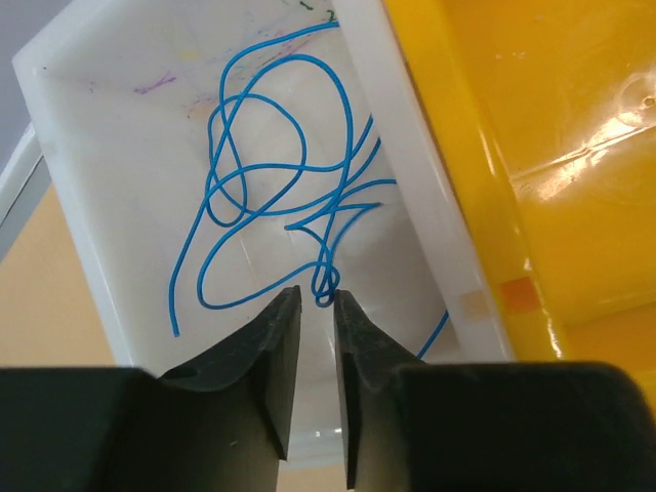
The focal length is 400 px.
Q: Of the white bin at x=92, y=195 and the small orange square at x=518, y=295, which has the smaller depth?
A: The small orange square.
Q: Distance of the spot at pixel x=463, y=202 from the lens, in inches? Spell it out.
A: Three inches.
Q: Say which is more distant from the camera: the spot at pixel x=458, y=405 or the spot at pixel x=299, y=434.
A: The spot at pixel x=299, y=434.
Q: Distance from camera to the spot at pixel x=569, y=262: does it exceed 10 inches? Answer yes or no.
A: No.
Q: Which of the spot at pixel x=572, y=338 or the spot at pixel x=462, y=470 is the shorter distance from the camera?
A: The spot at pixel x=462, y=470.
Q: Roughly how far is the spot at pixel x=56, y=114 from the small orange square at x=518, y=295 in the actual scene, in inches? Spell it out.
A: Six inches.
